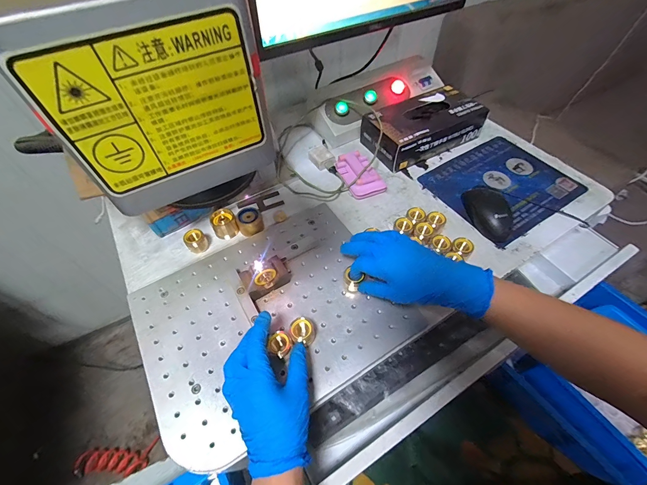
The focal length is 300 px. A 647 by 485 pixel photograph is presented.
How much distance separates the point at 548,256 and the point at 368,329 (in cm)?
36.4

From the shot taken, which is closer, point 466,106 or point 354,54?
point 466,106

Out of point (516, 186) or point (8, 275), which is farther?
point (8, 275)

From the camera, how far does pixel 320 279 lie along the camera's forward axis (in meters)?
0.447

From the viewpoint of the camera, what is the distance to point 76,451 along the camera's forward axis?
95.9cm

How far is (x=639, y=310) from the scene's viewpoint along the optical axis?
0.636 metres

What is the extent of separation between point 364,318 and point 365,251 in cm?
9.3

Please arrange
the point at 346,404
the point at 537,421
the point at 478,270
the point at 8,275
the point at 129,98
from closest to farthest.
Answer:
the point at 129,98 → the point at 478,270 → the point at 346,404 → the point at 537,421 → the point at 8,275

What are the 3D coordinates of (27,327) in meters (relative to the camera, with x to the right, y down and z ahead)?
(-0.929, 0.267, 0.944)

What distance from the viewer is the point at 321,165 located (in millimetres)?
589

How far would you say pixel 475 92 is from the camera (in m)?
1.087

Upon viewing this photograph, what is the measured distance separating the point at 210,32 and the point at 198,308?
372 mm

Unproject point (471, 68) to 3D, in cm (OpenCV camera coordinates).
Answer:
(48.9, -57.4, 99.4)

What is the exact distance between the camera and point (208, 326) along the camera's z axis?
409 millimetres

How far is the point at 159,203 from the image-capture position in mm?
180

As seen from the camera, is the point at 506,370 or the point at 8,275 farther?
the point at 8,275

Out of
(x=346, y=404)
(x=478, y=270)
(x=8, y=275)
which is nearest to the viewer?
(x=478, y=270)

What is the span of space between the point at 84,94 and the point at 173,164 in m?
0.047

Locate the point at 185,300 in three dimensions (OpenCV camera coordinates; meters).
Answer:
(-0.199, 0.085, 0.434)

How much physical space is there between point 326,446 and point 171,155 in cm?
39.8

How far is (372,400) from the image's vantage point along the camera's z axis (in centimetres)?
41.0

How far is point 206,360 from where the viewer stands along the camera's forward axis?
38.4 cm

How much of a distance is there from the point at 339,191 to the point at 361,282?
208 millimetres
